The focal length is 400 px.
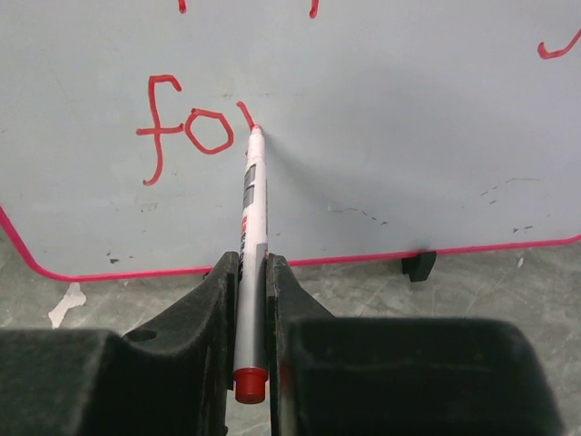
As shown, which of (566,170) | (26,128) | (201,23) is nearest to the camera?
(201,23)

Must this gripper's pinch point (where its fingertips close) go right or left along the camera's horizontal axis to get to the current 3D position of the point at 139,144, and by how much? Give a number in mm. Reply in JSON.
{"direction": "left", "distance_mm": 64}

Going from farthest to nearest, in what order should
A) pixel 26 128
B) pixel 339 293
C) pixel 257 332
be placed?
1. pixel 339 293
2. pixel 26 128
3. pixel 257 332

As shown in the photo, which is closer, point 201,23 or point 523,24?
point 201,23

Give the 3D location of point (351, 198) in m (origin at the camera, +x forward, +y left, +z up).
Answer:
(0.248, -0.038, 0.012)

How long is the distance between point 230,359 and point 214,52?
0.127 m

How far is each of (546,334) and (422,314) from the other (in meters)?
0.114

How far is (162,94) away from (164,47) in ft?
0.072

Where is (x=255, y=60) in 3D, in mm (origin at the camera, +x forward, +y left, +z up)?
(174, 16, 70)

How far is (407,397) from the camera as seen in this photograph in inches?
1.24

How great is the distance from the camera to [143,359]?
43 millimetres

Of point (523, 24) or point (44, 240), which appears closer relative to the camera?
point (523, 24)

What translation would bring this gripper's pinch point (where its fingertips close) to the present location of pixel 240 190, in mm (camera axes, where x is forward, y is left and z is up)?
(80, 17, 34)

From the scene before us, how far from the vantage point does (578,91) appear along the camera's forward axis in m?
0.214

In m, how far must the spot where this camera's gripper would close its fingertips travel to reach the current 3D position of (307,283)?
0.168

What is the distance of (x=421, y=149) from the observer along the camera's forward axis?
22.7 centimetres

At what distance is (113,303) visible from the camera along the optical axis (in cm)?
28.6

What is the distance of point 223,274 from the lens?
4.81 inches

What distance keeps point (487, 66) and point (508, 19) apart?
0.022 m

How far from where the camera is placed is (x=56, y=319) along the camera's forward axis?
0.278 m

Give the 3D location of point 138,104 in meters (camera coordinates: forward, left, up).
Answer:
(0.181, 0.071, 0.053)

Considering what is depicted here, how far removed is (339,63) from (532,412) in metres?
0.173

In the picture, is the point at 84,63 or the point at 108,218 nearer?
the point at 84,63

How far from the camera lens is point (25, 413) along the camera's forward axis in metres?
0.030

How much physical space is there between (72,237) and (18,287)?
0.085 meters

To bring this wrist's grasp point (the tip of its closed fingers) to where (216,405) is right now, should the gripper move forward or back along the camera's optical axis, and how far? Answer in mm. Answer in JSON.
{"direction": "back", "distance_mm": 64}

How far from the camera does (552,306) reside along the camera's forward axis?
34.7cm
